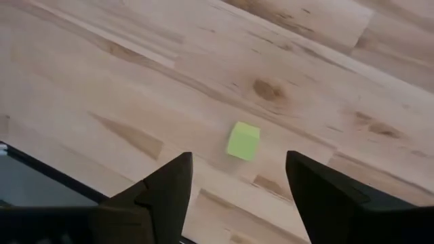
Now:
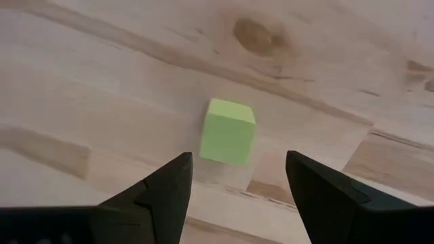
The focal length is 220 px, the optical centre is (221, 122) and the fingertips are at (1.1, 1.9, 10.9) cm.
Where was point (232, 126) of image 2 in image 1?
[245, 137]
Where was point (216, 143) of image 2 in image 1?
[236, 145]
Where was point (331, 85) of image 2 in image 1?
[310, 121]
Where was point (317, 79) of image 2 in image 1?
[301, 117]
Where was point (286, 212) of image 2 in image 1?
[281, 203]
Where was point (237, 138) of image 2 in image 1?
[247, 144]
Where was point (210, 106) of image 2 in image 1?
[236, 125]
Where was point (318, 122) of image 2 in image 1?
[301, 142]
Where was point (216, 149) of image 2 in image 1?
[235, 149]
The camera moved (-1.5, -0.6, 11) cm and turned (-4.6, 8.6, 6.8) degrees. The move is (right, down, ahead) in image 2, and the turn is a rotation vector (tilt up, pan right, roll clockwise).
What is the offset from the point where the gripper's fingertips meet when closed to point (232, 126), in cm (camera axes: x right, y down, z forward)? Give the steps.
Same point in image 1: (245, 137)
Lens distortion: small
Without the rotation = (245, 137) rotated by (4.6, -8.6, -6.8) degrees = (212, 118)
Disparity in x = 212 - 232 = -20 px
Pixels from centre = 212 - 221 = -9 px
Depth = (focal length · move right - pixels from centre · move ahead) / disparity = (220 · (-1.5) - (-9) · 11) / (-20) = (-330 - (-99)) / (-20) = -231 / (-20) = 11.6 cm
Right of the camera = (x - centre x) · depth / focal length = (232 - 221) · 11.6 / 220 = 0.6 cm
Down from the camera = (y - centre y) · depth / focal length = (126 - 122) · 11.6 / 220 = 0.2 cm
From the fingertips = (right, down, depth) - fingertips = (0.6, 0.2, 11.6) - (1.1, 1.9, 10.9) = (-0.5, -1.7, 0.7) cm
Between the fingers? maybe
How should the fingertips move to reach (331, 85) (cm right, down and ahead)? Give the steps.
Same point in image 1: (310, 121)
Lens distortion: small
Without the rotation = (310, 121) rotated by (4.6, -8.6, -6.8) degrees = (272, 96)
Disparity in x = 272 - 331 = -59 px
Pixels from centre = 272 - 221 = 51 px
Depth = (focal length · move right - pixels from centre · move ahead) / disparity = (220 · (-1.5) - 51 · 11) / (-59) = (-330 - 561) / (-59) = -891 / (-59) = 15.1 cm
Right of the camera ≈ 7.7 cm
Down from the camera ≈ -2.5 cm
From the fingertips = (right, down, depth) - fingertips = (7.7, -2.5, 15.1) - (1.1, 1.9, 10.9) = (6.6, -4.4, 4.2) cm
Between the fingers? no
